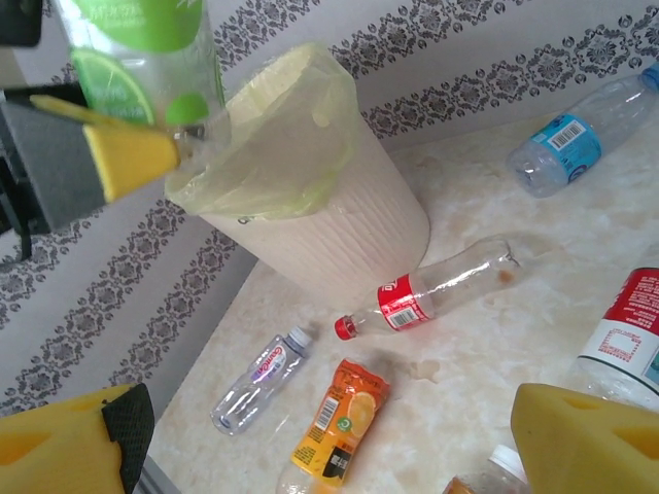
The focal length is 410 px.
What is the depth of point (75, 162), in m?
0.175
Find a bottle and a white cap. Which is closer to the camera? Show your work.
Bottle: pixel (561, 151), depth ≈ 46.0 cm
White cap: pixel (505, 457), depth ≈ 31.8 cm
Comparison: 31.8 < 46.0
Closer to the camera: white cap
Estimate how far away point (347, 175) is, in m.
0.464
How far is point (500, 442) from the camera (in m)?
0.370
